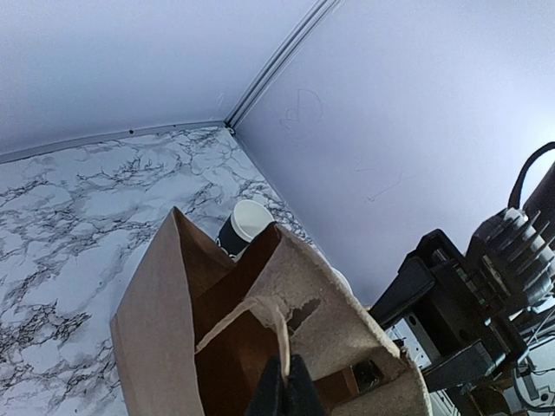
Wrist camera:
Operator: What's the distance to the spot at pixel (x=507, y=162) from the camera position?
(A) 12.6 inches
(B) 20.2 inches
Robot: B
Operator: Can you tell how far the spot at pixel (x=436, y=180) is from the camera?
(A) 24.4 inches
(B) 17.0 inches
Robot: A
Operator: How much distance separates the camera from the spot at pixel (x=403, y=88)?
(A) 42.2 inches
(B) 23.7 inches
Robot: B
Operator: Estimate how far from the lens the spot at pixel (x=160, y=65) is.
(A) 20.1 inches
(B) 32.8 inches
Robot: A
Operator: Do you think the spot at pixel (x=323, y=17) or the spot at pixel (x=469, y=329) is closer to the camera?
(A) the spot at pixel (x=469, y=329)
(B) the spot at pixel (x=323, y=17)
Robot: A
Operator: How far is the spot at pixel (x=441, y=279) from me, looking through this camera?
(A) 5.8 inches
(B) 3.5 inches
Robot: A
